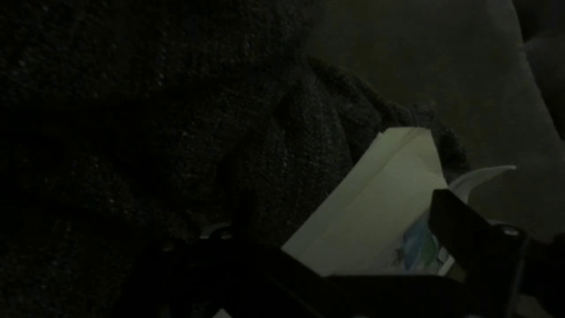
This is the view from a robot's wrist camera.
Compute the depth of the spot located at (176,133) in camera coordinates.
17.6 cm
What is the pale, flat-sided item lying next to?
It is lying next to a dark, coarsely woven fabric.
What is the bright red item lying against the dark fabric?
The item against the dark fabric isn't bright red; it is pale cream or off-white.
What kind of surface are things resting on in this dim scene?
A dark, soft fabric-like surface, perhaps a couch
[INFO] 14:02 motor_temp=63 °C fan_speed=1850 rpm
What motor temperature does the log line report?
63 °C
